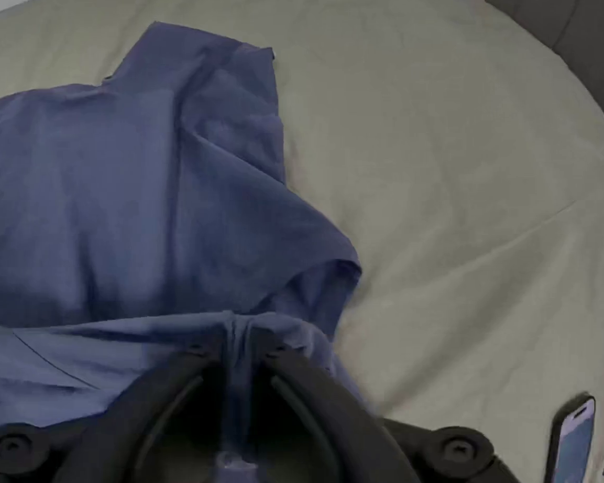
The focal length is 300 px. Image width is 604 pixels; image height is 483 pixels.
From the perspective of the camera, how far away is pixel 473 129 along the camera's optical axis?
0.272 metres

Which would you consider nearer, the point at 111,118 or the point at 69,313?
the point at 69,313

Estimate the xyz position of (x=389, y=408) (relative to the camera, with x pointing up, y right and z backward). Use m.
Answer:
(-0.104, 0.058, -0.167)

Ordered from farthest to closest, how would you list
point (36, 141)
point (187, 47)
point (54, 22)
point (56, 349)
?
point (54, 22)
point (187, 47)
point (36, 141)
point (56, 349)

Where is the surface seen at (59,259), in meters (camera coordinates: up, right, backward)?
(-0.018, -0.160, -0.155)

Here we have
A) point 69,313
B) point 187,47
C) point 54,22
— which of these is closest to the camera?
point 69,313

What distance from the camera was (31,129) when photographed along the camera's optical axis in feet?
0.603

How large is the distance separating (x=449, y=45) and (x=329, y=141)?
0.306 meters

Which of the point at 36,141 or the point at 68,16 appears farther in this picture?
the point at 68,16

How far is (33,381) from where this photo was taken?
0.356 feet

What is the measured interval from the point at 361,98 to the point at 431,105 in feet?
0.264

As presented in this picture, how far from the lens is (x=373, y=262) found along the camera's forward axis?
20.2 centimetres

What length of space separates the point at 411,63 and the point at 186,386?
0.385m

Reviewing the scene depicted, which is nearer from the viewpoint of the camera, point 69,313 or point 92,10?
point 69,313

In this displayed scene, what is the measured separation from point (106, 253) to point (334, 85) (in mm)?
253

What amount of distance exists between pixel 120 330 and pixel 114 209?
0.092m

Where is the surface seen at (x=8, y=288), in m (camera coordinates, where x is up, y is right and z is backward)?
(-0.044, -0.207, -0.141)

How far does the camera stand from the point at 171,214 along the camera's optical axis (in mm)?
178

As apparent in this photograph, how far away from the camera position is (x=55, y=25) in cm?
28.4

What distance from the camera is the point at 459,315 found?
195mm

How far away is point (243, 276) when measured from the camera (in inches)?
6.69

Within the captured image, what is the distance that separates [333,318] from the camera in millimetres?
175

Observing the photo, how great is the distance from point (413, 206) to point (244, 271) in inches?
5.42
